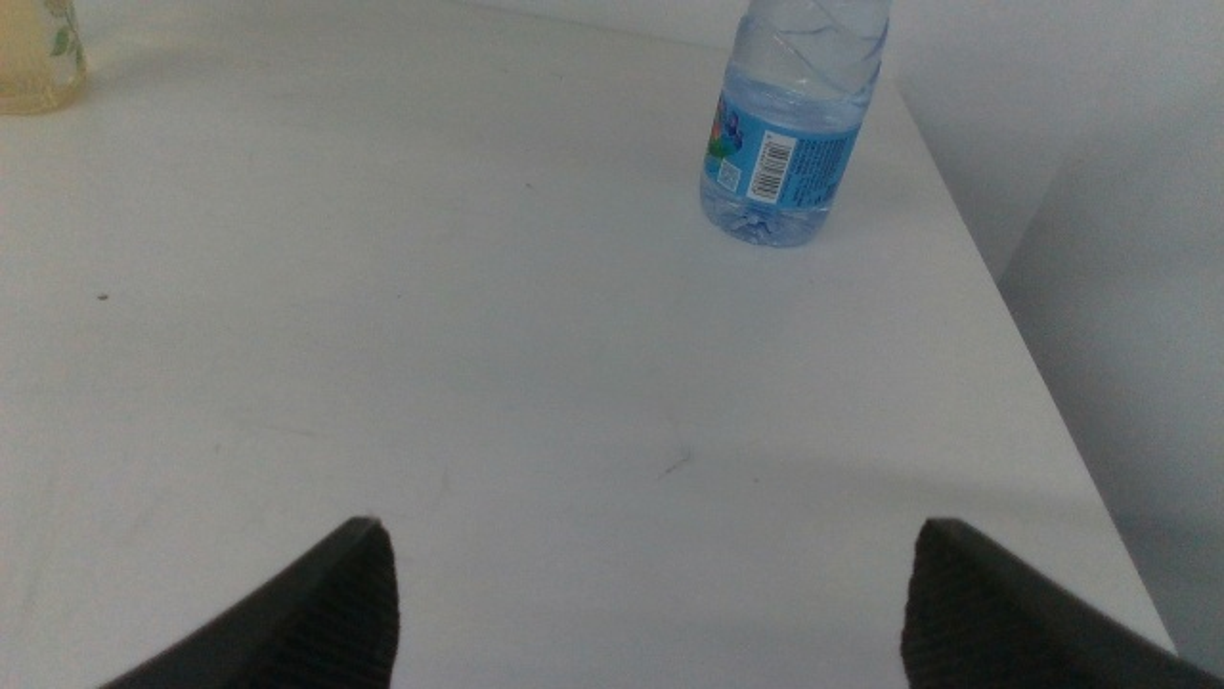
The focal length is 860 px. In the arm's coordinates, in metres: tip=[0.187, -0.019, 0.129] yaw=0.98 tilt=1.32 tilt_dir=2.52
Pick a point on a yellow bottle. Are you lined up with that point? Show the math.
Yellow bottle: at (41, 39)
Where the gripper would land if lowered vertically: below the picture
Offset right in the picture ≈ -0.260 m
Offset up in the picture ≈ 0.316 m
Picture right, in the arm's axes = (cos(yaw), sin(yaw)) = (cos(0.98), sin(0.98)) = (0.557, 0.830)
Picture up, in the arm's axes = (-sin(yaw), cos(yaw)) = (-0.830, 0.557)
Move = offset right · picture right + offset up · picture up = -0.260 · (0.557, 0.830) + 0.316 · (-0.830, 0.557) = (-0.407, -0.040) m
Target = tip + move = (0.187, -0.019) + (-0.407, -0.040) = (-0.220, -0.059) m
Distance to move = √((-0.407)² + (-0.040)²) = 0.409 m
Lined up (within 0.02 m)? 0.409 ≥ 0.02, so no
